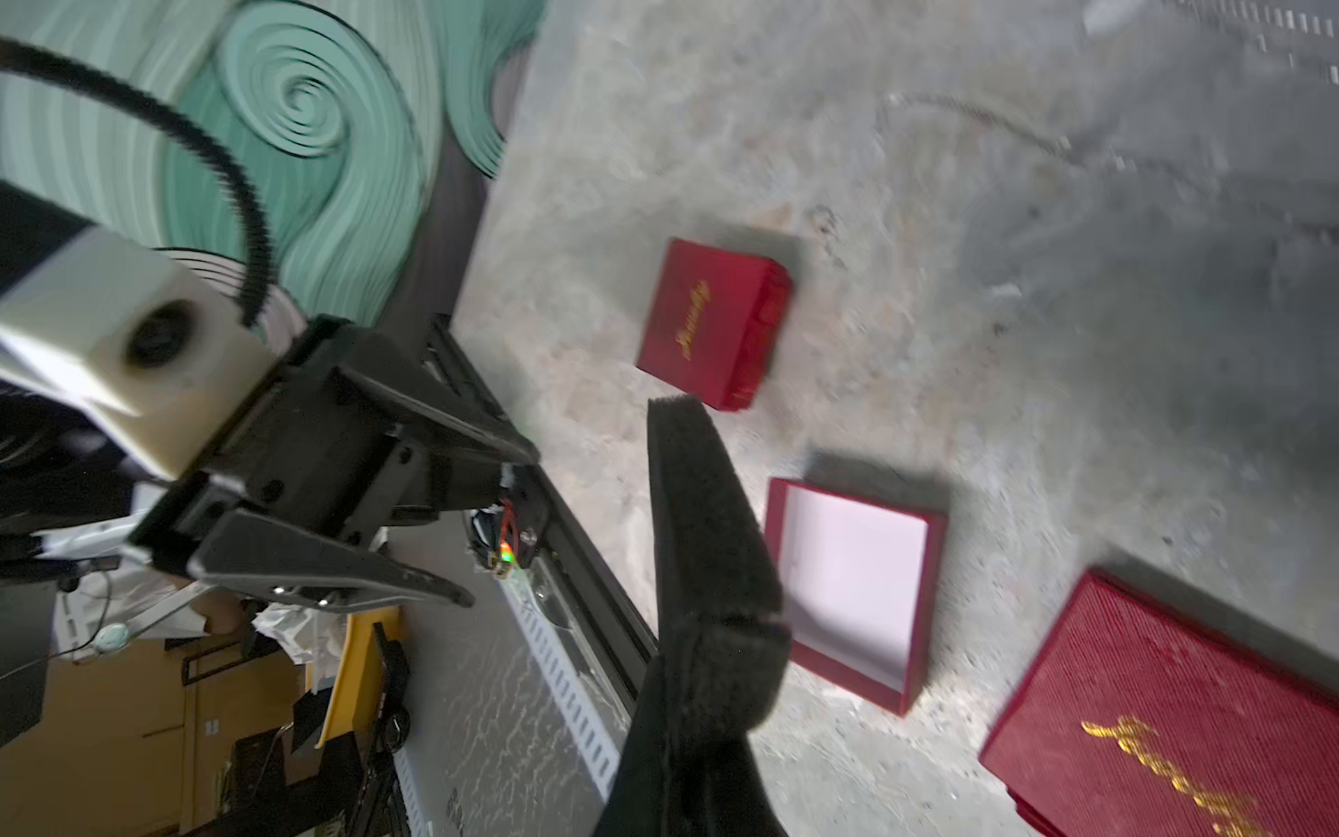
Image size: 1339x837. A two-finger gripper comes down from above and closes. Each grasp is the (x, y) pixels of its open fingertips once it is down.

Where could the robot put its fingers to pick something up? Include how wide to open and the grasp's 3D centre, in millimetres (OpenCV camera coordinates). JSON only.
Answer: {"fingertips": [[895, 603], [958, 625]], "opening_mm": 26, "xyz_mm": [112, 86, 216]}

